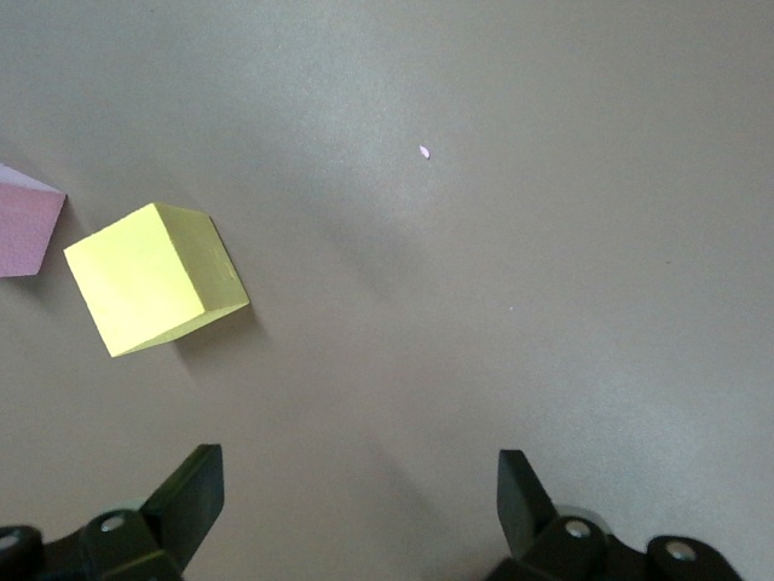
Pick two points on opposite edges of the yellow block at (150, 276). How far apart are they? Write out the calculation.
True size ≈ 8.2 cm
Endpoints: (87, 307), (222, 243)
Size in pixels = √((222 − 87)² + (307 − 243)²) = 149 px
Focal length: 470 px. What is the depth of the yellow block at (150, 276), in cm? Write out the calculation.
Depth = focal length × true size ÷ size in pixels = 470 × 8.2 ÷ 149 = 25.9 cm
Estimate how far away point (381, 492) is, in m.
0.30
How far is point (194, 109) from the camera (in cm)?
29.2
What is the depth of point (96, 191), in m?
0.30
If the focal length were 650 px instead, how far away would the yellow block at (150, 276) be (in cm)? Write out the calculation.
Depth = focal length × true size ÷ size in pixels = 650 × 8.2 ÷ 149 = 35.8 cm
